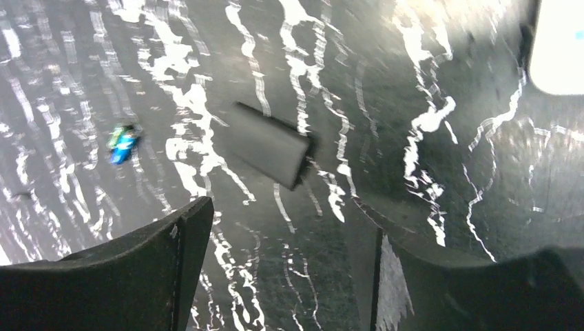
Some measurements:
What's the distance from my viewpoint to the white remote control in cm? Just the number. -> 11.3
Left or right of the claw is the white remote control? -> right
